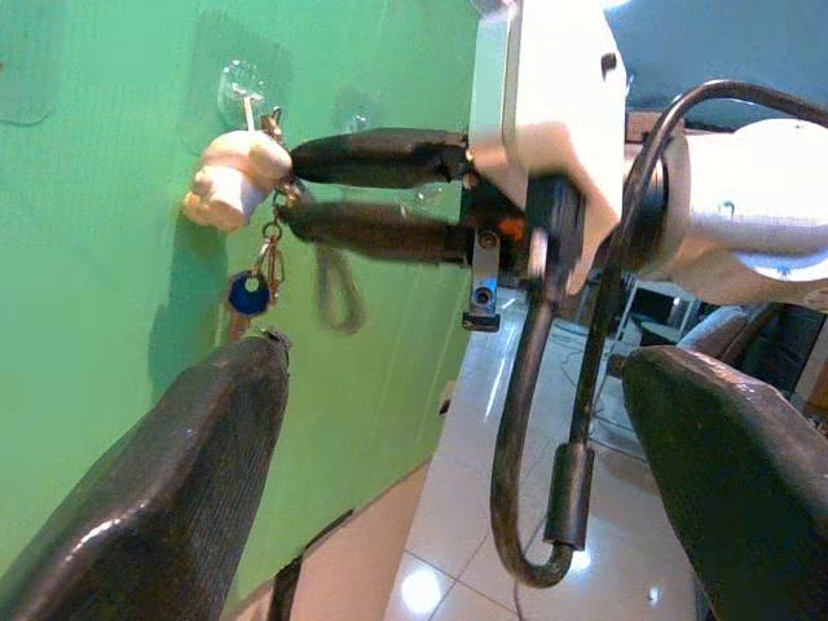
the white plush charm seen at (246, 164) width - 1.1 inches.
